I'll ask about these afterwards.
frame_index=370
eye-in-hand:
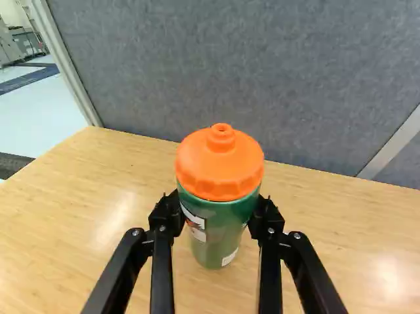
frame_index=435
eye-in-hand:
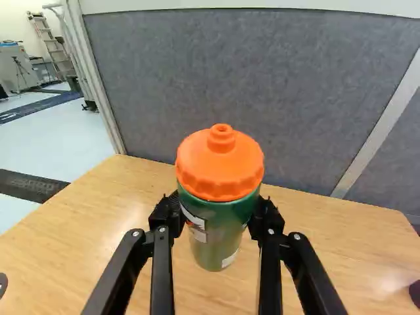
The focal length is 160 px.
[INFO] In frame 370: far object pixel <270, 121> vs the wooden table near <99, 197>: pixel <270, 121>
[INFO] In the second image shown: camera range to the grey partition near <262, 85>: 0.415 meters
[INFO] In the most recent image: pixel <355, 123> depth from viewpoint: 0.408 meters
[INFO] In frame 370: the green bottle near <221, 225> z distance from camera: 0.137 meters
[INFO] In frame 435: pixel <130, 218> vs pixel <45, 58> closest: pixel <130, 218>
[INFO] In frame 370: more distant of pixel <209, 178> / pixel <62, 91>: pixel <62, 91>
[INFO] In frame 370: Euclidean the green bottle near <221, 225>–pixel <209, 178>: 0.055 meters
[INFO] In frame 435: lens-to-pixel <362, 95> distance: 0.370 meters
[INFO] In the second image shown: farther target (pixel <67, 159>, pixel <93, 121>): pixel <93, 121>
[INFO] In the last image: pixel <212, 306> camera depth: 0.292 meters
